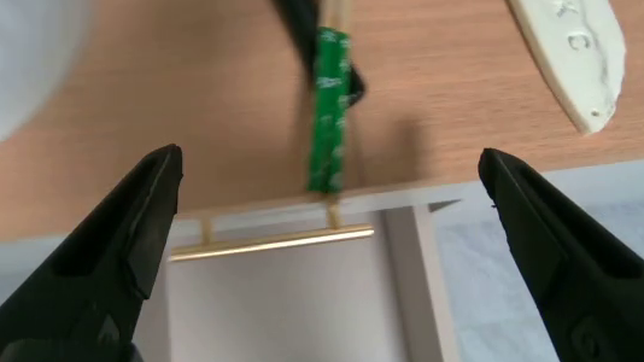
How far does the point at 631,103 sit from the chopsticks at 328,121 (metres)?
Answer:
0.155 m
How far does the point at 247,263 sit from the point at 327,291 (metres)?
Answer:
0.123 m
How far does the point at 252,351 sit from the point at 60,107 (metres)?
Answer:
0.473 m
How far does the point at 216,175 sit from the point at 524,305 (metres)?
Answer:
0.965 m
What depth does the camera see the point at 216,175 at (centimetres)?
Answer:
17.2 cm
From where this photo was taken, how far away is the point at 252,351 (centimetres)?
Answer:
55.7 cm
